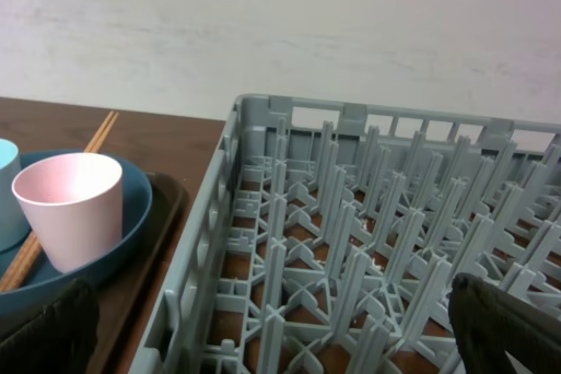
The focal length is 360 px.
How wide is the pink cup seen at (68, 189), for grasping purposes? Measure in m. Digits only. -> 0.072
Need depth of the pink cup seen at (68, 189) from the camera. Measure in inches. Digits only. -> 12.0
